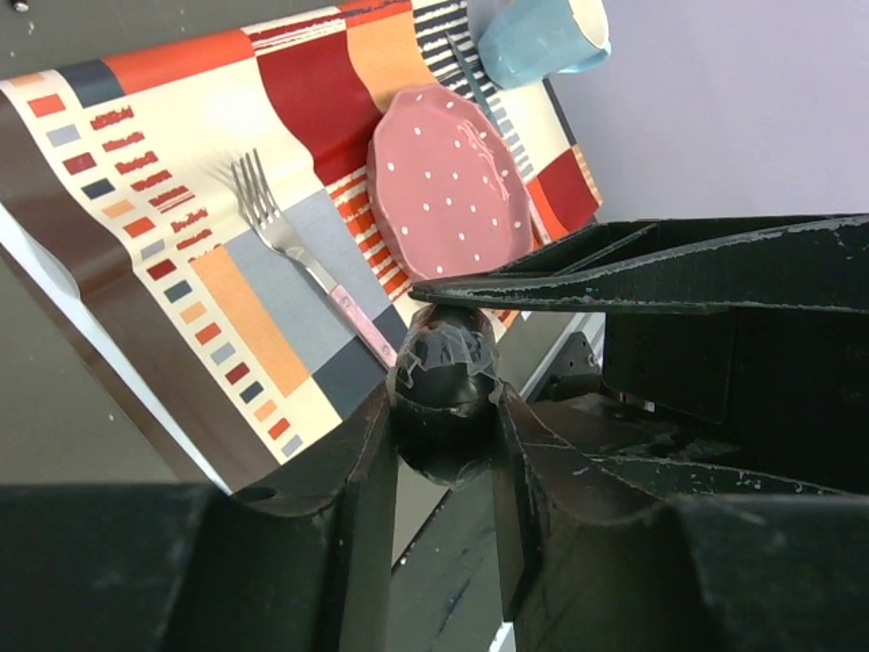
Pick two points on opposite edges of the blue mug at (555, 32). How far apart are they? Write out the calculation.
Actual size ≈ 12.6 cm
Edges: (478, 53), (605, 20)
Size in the image = √((605 - 478)² + (53 - 20)²) = 131 px
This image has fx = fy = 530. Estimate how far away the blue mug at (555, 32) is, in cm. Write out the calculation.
Depth = focal length · actual size / size in the image = 530 · 12.6 / 131 = 51.0 cm
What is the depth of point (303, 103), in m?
0.367
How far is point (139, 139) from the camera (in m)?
0.286
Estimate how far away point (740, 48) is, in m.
0.544
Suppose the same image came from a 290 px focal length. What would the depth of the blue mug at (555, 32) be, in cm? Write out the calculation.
Depth = focal length · actual size / size in the image = 290 · 12.6 / 131 = 27.9 cm
